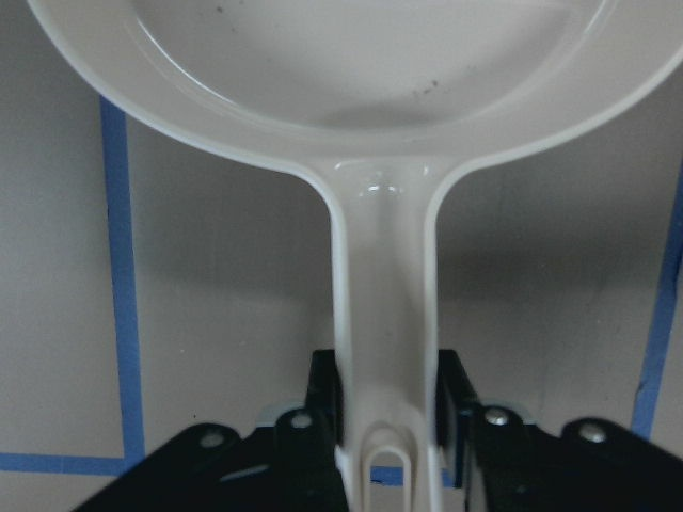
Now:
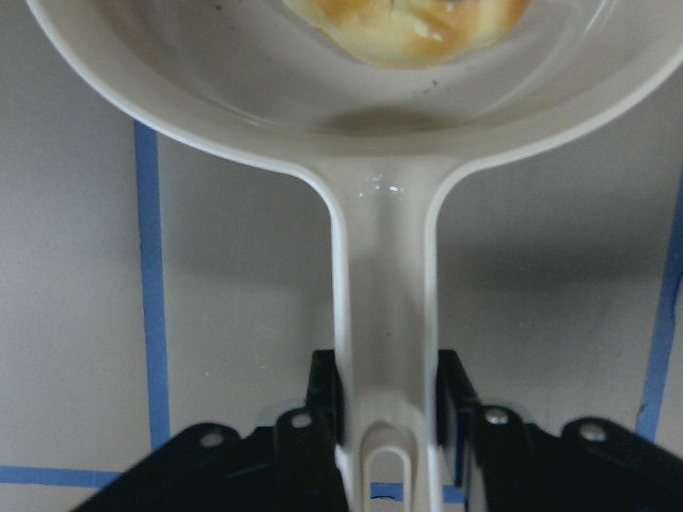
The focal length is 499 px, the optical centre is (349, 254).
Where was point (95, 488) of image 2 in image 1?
[65, 474]
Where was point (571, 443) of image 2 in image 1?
on the gripper
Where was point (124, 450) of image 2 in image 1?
[94, 435]
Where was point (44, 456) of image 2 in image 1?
[9, 441]
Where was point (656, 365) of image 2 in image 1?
[656, 340]
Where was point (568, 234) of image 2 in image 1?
[565, 201]
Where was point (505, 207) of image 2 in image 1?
[499, 172]
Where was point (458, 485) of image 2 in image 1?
on the gripper
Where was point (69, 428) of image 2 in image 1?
[35, 411]
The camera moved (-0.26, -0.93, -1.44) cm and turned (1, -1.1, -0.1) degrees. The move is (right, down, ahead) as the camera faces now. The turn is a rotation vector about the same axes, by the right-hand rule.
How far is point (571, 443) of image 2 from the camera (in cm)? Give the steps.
In image 1: it moves with the camera, so can't triangulate
Depth ≈ 10.1 cm
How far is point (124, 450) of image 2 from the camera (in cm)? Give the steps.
In image 1: (94, 435)
Lens distortion: small
With the camera's turn undone = (94, 435) rotated by (-1, 1.1, 0.1) degrees = (104, 443)
Parallax in x = 104 − 124 = -20 px
Pixels from centre = 104 − 349 = -245 px
Depth = (focal length × move right − pixels from centre × move ahead) ÷ parallax = (499 × (-0.26) − (-245) × (-1.44)) ÷ (-20) = (-129.74 − 352.8) ÷ (-20) = -482.54 ÷ (-20) = 24.1 cm
